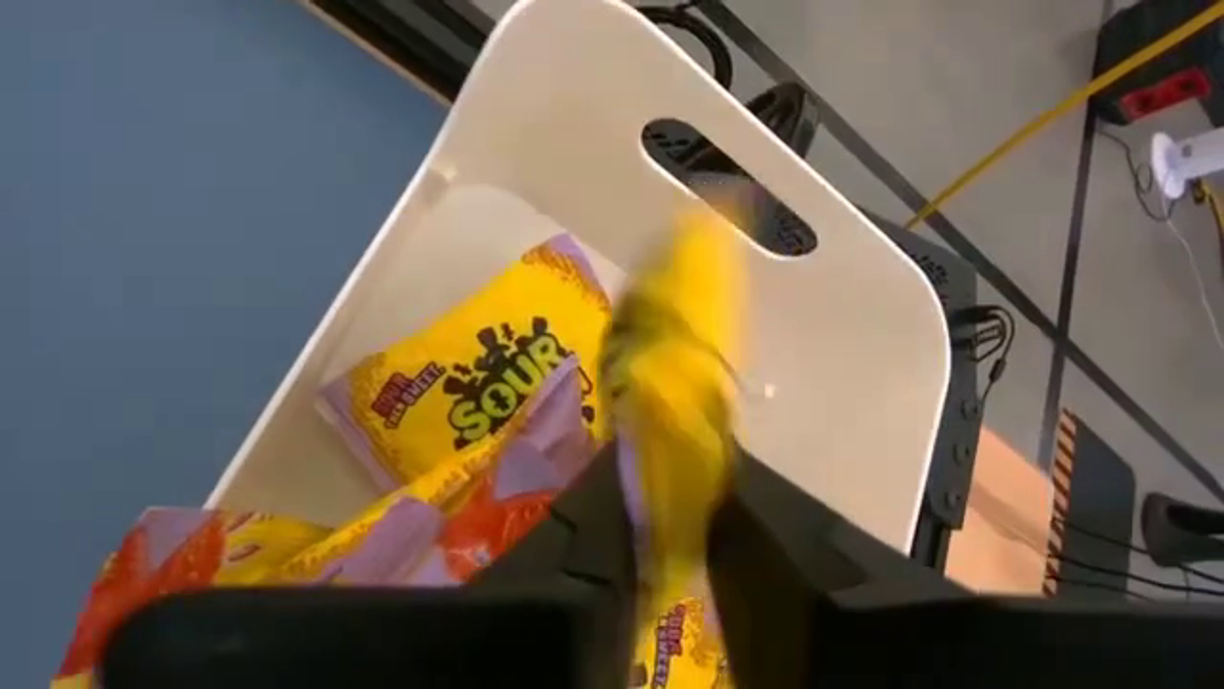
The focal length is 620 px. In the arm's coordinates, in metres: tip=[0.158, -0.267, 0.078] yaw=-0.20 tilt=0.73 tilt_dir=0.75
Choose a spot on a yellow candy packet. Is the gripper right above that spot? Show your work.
Yellow candy packet: pixel (674, 374)
Where the gripper would land: (515, 464)
Gap right in the image ≈ -0.017 m, after correcting for the viewing angle (in raw pixels, the point is right of the landing spot)
Gap up in the image ≈ 0.009 m
Image right, in the arm's axes = (cos(yaw), sin(yaw)) = (cos(-0.20), sin(-0.20)) = (0.980, -0.199)
Image up, in the arm's axes = (-sin(yaw), cos(yaw)) = (0.199, 0.980)
Move = gap right · image right + gap up · image up = -0.017 · (0.980, -0.199) + 0.009 · (0.199, 0.980) = (-0.015, 0.012) m
New position = tip + move = (0.158, -0.267) + (-0.015, 0.012) = (0.143, -0.255) m
Length of the move = √((-0.015)² + 0.012²) = 0.019 m
Lined up (within 0.02 m)? 0.019 < 0.02, so yes
